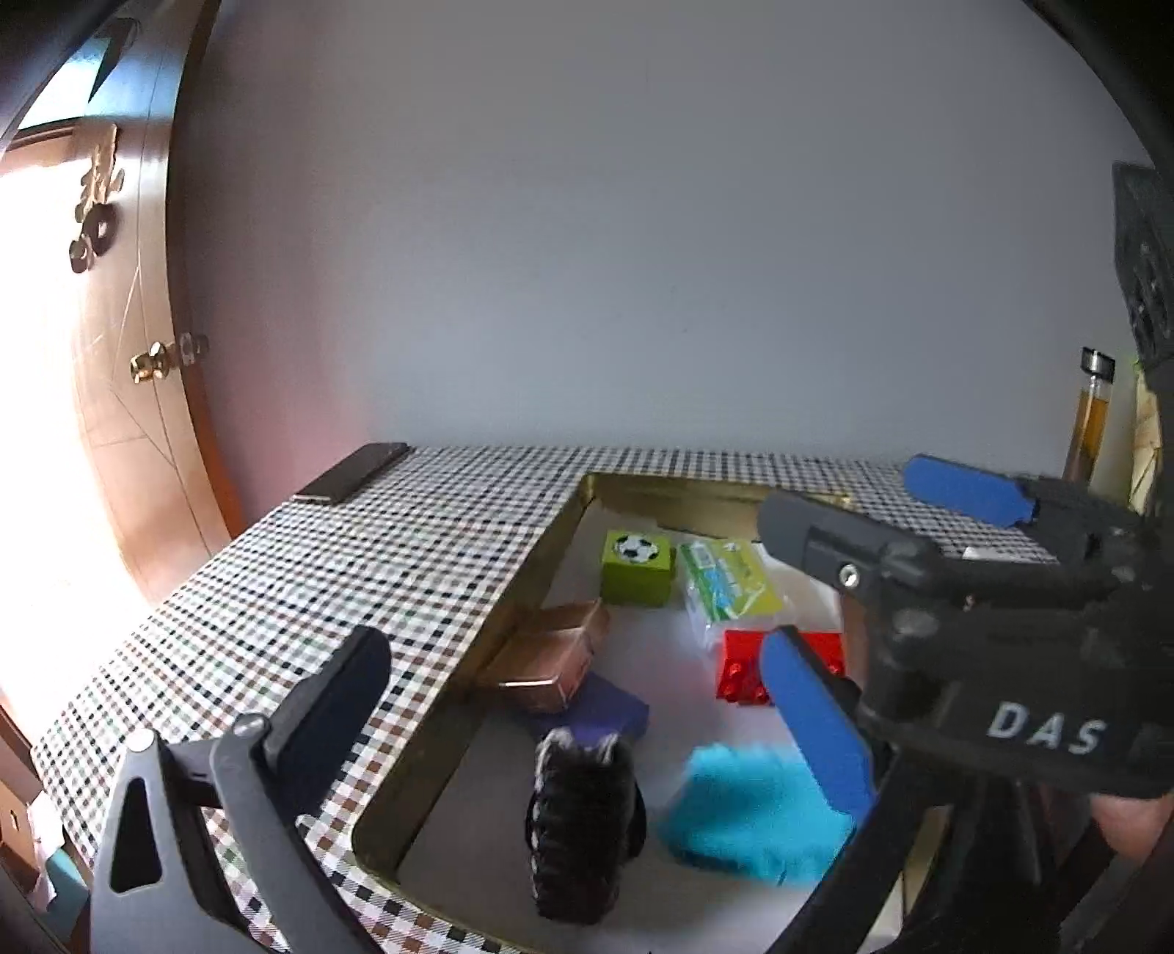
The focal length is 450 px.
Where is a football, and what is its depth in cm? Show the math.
Location: (637, 567)
Edges: (602, 566), (674, 570)
Span in the image = √((674 − 602)² + (570 − 566)²) = 72 px
Real span ≈ 4.0 cm
Distance = focal length × real span / span in the image = 450 × 4.0 / 72 = 25.0 cm
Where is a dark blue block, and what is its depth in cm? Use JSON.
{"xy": [610, 709], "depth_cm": 17.1}
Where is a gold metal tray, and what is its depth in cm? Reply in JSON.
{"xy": [514, 588], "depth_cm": 21.5}
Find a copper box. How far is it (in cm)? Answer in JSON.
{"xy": [547, 657], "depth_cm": 17.8}
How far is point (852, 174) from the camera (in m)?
0.321
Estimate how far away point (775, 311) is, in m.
0.421
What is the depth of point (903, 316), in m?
0.379
